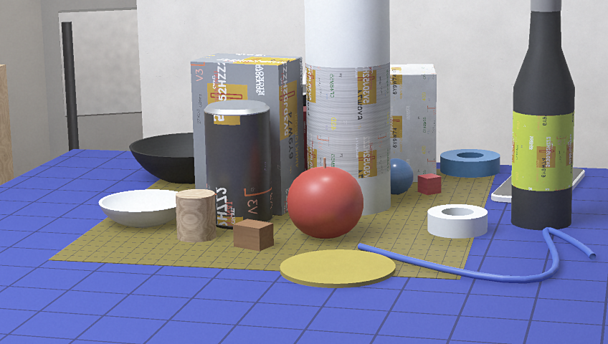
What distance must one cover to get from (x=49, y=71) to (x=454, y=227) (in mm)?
4264

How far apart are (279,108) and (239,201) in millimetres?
107

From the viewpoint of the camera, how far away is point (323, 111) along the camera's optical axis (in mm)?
1347

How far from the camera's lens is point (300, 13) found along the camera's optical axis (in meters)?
1.892

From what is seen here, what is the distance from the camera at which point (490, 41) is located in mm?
1833

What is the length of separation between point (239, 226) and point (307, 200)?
0.070m

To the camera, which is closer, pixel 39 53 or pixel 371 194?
pixel 371 194

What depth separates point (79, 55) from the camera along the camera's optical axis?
356.2cm

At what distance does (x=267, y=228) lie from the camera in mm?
1251

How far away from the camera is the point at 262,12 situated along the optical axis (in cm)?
190.6

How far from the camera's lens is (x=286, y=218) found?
135.7 cm

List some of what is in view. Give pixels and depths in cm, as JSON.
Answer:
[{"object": "coaster", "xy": [338, 269], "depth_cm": 117.1}]

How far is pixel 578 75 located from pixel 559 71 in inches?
21.90

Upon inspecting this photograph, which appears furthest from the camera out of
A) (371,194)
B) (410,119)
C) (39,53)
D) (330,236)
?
(39,53)

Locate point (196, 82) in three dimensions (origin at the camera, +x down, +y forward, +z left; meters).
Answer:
(-0.093, 1.375, 0.113)

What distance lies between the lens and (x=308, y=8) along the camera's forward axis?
1340 mm

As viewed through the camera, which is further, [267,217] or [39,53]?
[39,53]

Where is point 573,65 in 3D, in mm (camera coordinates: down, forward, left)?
(-147, 1811, -371)
